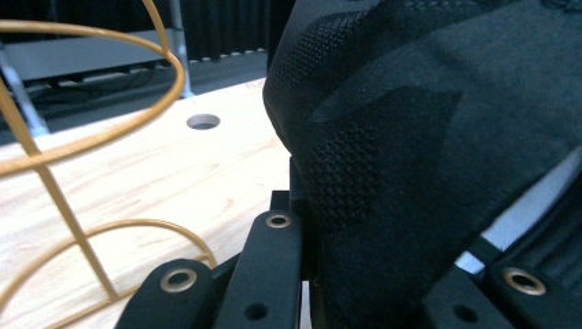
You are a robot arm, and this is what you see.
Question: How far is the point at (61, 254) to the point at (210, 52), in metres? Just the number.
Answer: 2.322

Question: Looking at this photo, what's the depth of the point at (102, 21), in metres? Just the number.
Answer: 1.586

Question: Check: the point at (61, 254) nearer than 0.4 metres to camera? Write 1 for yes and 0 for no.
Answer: 1

